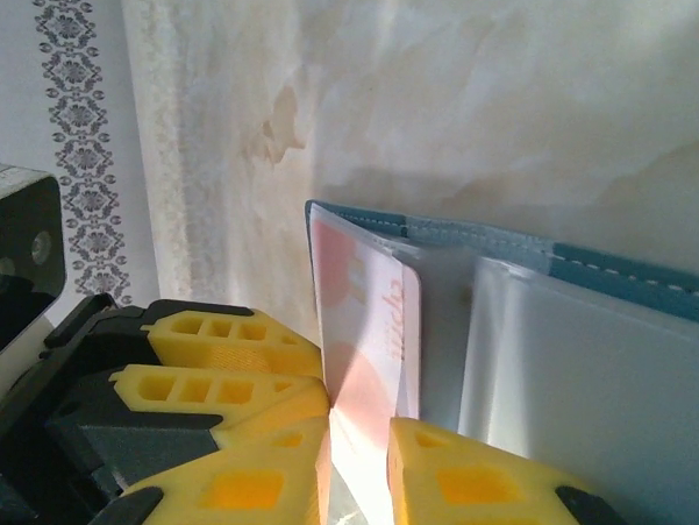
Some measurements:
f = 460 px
camera depth of the point at (115,385):
136 millimetres
measured depth of the point at (612,431):
71 millimetres
the point at (663,140) distance from lens:
65 millimetres
